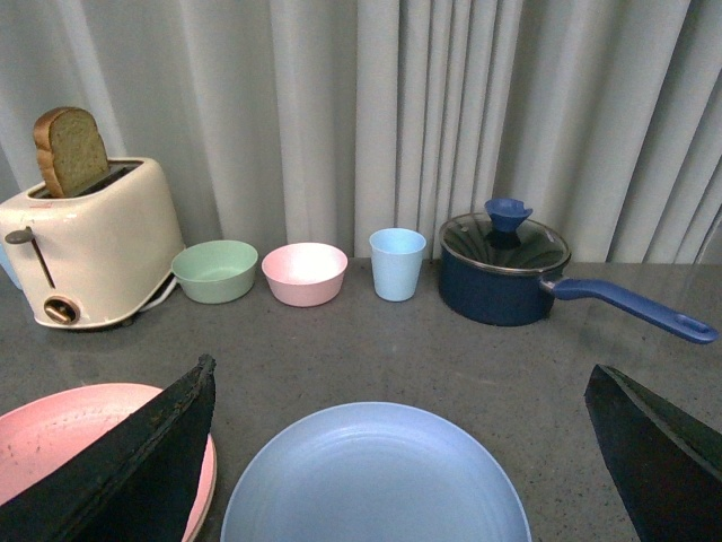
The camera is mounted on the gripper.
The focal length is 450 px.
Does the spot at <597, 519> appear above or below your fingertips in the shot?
Below
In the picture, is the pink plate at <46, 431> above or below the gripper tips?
Below
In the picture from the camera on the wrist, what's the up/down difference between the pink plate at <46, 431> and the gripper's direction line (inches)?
Down: 9.9 in
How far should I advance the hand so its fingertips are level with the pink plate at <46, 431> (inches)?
7.9 in
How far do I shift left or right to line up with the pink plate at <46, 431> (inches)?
Left: 11.5 in
